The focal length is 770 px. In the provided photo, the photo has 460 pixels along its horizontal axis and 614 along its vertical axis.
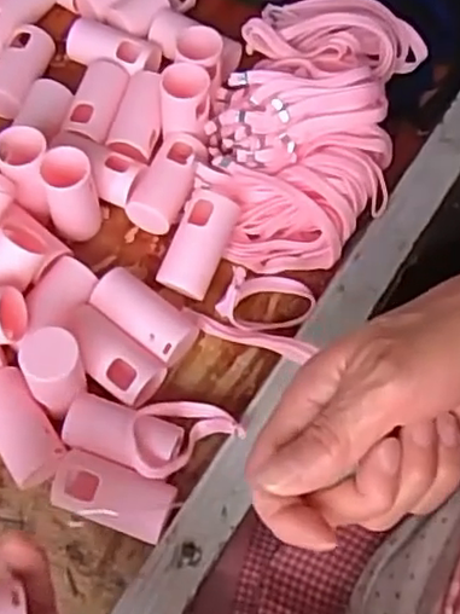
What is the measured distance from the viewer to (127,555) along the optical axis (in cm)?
41.0

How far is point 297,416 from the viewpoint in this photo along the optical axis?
0.302 metres

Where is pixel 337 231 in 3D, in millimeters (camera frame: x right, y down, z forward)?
(64, -46, 466)

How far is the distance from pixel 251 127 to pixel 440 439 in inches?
9.74

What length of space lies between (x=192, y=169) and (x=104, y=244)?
74 millimetres

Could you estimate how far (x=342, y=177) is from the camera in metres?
0.469

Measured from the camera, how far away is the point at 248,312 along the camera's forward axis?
47.8 cm

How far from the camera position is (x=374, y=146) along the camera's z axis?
1.551 feet

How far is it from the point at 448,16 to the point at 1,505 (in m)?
0.444

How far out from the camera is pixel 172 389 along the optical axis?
450mm

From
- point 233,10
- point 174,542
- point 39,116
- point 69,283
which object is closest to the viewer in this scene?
point 174,542

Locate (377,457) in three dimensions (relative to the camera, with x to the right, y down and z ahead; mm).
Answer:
(55, 57, 296)

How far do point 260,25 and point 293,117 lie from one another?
7.5 centimetres

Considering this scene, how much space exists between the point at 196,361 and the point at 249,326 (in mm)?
38

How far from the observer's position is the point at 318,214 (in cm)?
47.0

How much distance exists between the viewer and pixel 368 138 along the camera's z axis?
18.67 inches

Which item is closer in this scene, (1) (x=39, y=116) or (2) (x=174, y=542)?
(2) (x=174, y=542)

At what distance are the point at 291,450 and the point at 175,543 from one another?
0.442ft

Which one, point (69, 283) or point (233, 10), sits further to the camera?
point (233, 10)

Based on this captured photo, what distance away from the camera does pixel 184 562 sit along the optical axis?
0.391 meters

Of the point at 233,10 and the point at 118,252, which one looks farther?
the point at 233,10

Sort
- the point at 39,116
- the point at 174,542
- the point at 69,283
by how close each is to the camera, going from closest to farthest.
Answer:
the point at 174,542, the point at 69,283, the point at 39,116

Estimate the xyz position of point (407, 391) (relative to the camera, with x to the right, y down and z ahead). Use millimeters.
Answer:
(63, 30, 278)
